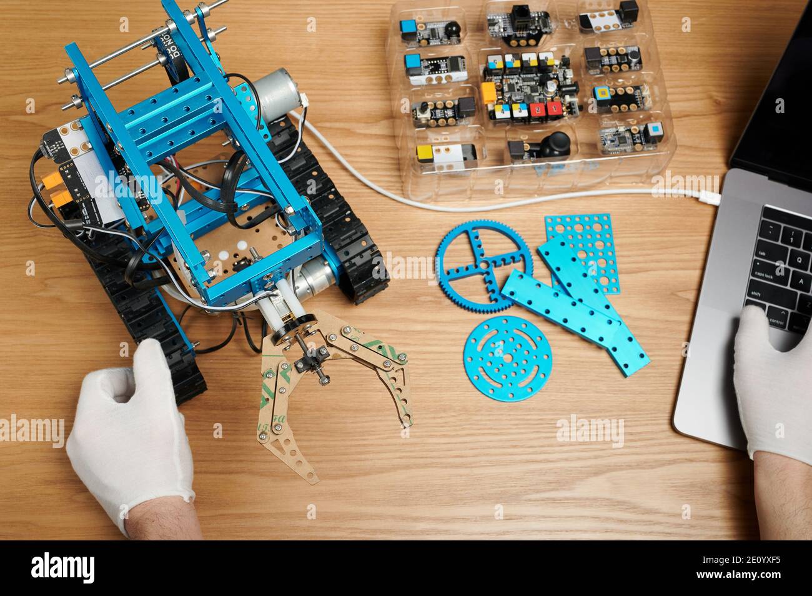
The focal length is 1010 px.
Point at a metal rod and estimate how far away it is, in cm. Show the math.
Location: (135, 72)
Edge pixels: (62, 109), (227, 27)
Apparent span = √((227 − 62)² + (109 − 27)²) = 184 px
True span ≈ 13.2 cm
Distance = focal length × true span ÷ apparent span = 1010 × 13.2 ÷ 184 = 72.5 cm
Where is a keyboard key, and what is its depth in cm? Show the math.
Location: (772, 294)
Edge pixels: (747, 287), (797, 301)
Apparent span = √((797 − 747)² + (301 − 287)²) = 52 px
True span ≈ 4.2 cm
Distance = focal length × true span ÷ apparent span = 1010 × 4.2 ÷ 52 = 81.6 cm
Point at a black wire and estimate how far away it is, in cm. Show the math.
Location: (67, 230)
Edge pixels: (29, 178), (152, 270)
Apparent span = √((152 − 29)² + (270 − 178)²) = 154 px
True span ≈ 11.0 cm
Distance = focal length × true span ÷ apparent span = 1010 × 11.0 ÷ 154 = 72.1 cm
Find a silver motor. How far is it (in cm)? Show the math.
Location: (278, 94)
Edge pixels: (275, 119), (280, 68)
Apparent span = √((280 − 275)² + (119 − 68)²) = 51 px
True span ≈ 3.9 cm
Distance = focal length × true span ÷ apparent span = 1010 × 3.9 ÷ 51 = 77.2 cm
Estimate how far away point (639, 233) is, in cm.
85.2
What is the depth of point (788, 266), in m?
0.824
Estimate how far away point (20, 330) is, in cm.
79.6
